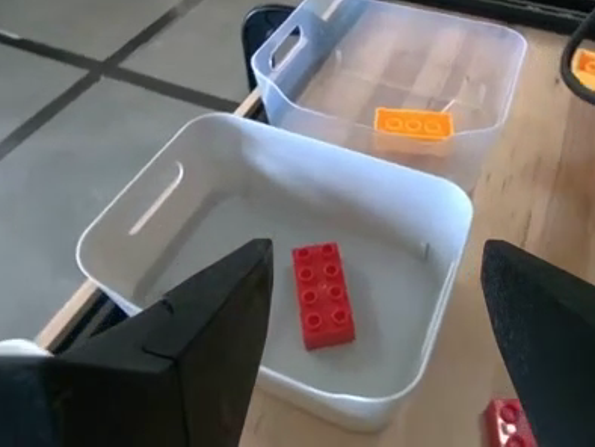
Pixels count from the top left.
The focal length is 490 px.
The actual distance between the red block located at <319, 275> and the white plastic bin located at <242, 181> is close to 10 cm.
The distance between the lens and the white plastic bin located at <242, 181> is 37 cm.
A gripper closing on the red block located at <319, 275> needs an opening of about 3 cm.
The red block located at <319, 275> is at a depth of 31 cm.
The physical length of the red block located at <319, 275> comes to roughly 7 cm.
